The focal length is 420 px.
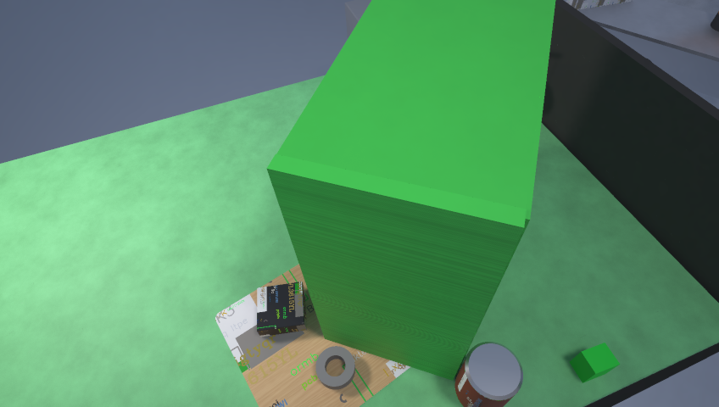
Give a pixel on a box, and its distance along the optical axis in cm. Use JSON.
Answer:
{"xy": [281, 309], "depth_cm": 69.5}

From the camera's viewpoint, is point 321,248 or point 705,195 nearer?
point 321,248

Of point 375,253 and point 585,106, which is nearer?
point 375,253

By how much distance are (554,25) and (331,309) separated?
723mm

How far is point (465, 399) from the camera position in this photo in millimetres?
585

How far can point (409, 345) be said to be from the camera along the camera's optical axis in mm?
580

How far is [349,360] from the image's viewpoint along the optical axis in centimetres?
64.7

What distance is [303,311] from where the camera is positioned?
0.69 metres

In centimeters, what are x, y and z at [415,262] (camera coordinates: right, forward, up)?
(5.4, 39.7, -5.6)

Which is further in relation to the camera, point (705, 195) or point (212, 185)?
point (212, 185)

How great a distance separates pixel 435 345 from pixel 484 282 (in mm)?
200

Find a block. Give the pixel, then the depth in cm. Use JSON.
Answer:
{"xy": [593, 362], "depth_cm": 59.8}

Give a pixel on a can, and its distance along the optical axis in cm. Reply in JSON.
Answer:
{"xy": [488, 376], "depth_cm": 53.7}

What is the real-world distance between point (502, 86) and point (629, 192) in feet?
1.83

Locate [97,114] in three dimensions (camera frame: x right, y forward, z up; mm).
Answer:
(-1557, 2486, 532)

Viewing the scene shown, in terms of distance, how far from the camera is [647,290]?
0.71 m

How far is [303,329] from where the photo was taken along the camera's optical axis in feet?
2.28

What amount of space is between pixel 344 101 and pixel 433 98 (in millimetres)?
86

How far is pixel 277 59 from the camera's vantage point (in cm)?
272.8

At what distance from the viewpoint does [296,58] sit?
107.21 inches
